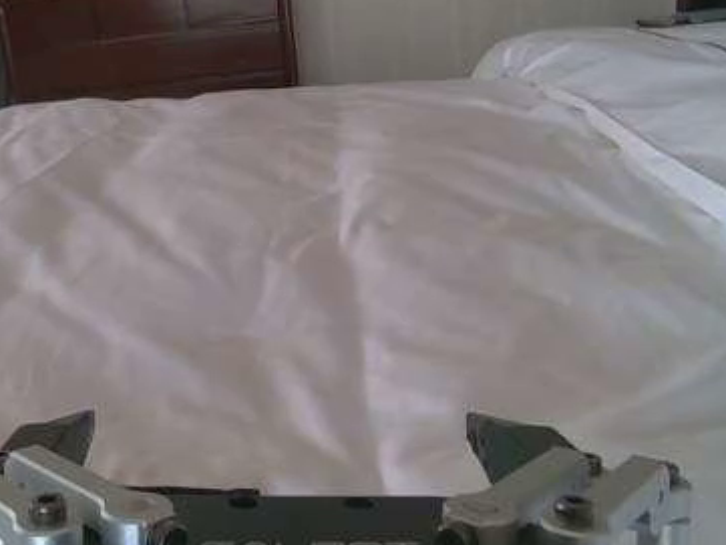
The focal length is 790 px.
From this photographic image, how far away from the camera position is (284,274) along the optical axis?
638 millimetres

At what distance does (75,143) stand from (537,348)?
84.4 centimetres

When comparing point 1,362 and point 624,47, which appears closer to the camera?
point 1,362

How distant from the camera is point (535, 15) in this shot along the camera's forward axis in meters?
3.436

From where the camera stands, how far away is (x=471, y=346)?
513mm

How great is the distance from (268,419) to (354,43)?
318.5cm

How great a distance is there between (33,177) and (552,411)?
746 millimetres

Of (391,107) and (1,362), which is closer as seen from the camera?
(1,362)

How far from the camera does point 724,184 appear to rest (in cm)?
69.0

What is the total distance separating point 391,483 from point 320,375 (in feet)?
0.390

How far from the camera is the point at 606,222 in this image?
0.703 m

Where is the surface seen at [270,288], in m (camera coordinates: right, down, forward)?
(-0.073, 0.012, 0.615)

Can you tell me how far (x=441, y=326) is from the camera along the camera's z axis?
539mm

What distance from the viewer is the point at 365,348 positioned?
0.525 meters

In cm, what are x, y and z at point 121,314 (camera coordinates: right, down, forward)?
(-18.2, 3.2, 57.8)

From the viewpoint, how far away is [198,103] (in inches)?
55.03

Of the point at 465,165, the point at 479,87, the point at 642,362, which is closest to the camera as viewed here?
the point at 642,362

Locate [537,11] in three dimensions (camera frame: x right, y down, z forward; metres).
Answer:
(0.729, -1.109, 3.433)

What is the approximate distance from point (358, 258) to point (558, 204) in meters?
0.209

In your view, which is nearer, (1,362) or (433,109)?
(1,362)

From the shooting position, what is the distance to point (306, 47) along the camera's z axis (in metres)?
3.447

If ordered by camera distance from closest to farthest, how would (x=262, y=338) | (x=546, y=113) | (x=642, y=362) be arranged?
1. (x=642, y=362)
2. (x=262, y=338)
3. (x=546, y=113)

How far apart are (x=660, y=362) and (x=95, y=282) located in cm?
41.8
